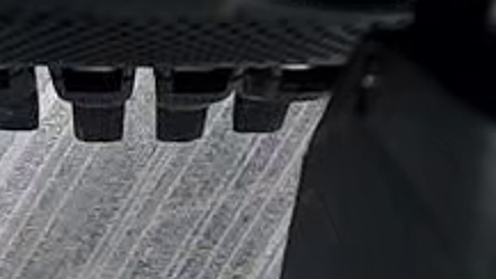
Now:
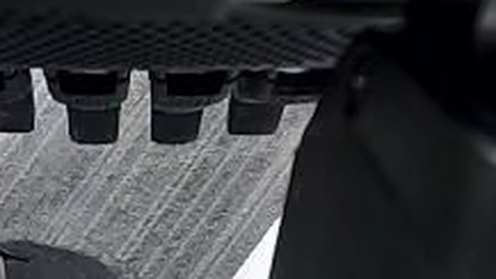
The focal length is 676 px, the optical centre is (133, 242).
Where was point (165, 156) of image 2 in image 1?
[183, 205]
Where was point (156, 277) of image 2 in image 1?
out of view
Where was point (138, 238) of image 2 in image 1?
out of view
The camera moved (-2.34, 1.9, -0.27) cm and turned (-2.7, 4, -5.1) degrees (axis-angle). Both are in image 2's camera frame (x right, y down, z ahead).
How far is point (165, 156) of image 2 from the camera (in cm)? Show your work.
Match in image 1: (183, 205)
Lens distortion: small
With the camera's turn undone = (183, 205) rotated by (2.7, -4, 5.1) degrees = (140, 176)
Disparity in x = 140 - 165 = -25 px
Pixels from centre = 140 - 133 = 7 px
Depth = (focal length * move right - pixels from centre * move ahead) / disparity = (676 * (-2.34) - 7 * (-0.27)) / (-25) = (-1581.84 - (-1.89)) / (-25) = -1579.95 / (-25) = 63.2 cm
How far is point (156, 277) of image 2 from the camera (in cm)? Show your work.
Match in image 1: out of view, so can't triangulate
Depth: about 64.2 cm
